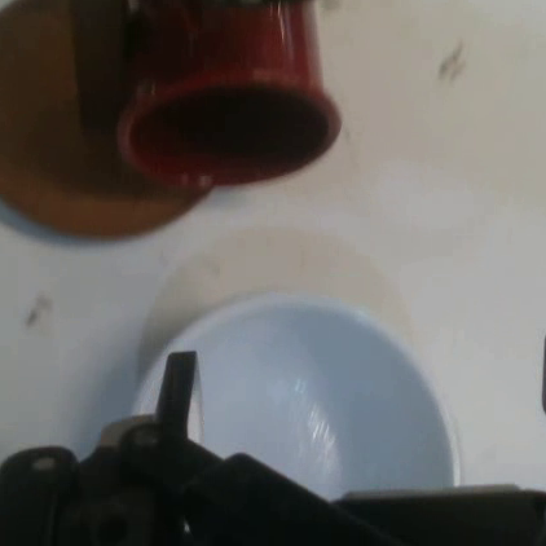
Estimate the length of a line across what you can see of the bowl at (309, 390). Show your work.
Physical span ≈ 14.2 cm
Edges: (177, 337), (456, 449)
Span in pixels = √((456 − 177)² + (449 − 337)²) = 301 px
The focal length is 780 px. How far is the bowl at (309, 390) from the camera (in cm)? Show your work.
Distance = focal length × physical span / span in pixels = 780 × 14.2 / 301 = 36.8 cm
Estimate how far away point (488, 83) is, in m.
0.456
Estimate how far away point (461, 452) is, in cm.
39.3
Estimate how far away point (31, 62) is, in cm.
40.4
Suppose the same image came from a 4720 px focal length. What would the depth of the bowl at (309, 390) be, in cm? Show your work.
Distance = focal length × physical span / span in pixels = 4720 × 14.2 / 301 = 222.7 cm
